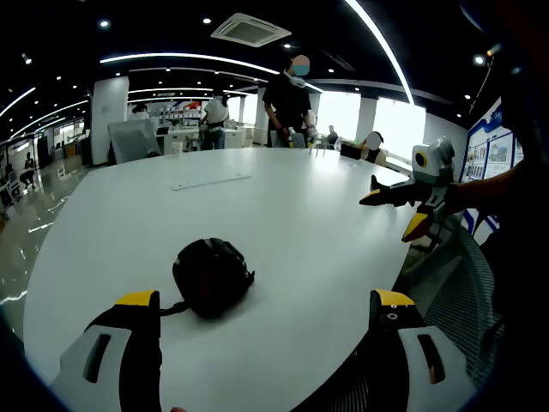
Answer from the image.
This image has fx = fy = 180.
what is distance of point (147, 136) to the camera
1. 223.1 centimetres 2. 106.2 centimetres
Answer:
2
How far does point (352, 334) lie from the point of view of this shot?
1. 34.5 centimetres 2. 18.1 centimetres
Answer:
2
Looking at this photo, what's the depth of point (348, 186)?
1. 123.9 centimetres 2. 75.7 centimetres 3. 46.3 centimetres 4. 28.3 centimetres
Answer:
2
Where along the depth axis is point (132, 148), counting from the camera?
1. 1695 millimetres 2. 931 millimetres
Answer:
2
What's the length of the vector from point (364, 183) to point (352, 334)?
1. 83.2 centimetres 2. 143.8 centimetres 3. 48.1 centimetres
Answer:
1
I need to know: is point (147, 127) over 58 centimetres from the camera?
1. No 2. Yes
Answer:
2
